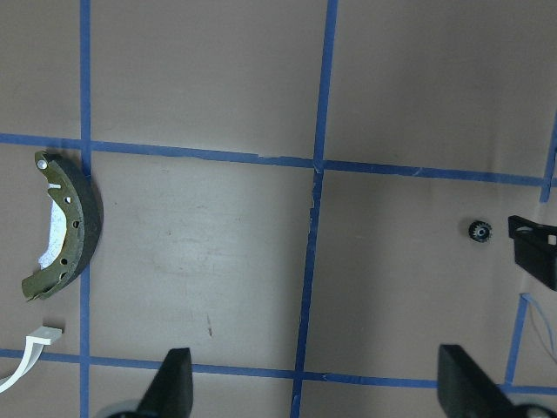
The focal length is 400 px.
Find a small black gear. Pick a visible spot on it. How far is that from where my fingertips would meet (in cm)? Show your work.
Where the fingertips would meet: at (312, 355), depth ≈ 16.0 cm
Small black gear: at (480, 230), depth ≈ 42.7 cm
Forward = object depth - fingertip depth = 42.7 - 16.0 = 26.7 cm
Right of the fingertips ≈ 19.9 cm
Down from the fingertips ≈ -3.7 cm
Straight-line distance = √(forward² + right² + down²) = √(26.7² + 19.9² + (-3.7)²) = 33.5 cm
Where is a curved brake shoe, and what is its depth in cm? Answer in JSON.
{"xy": [70, 191], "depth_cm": 39.1}
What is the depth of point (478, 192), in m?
0.423
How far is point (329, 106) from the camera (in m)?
0.408
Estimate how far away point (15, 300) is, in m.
0.440
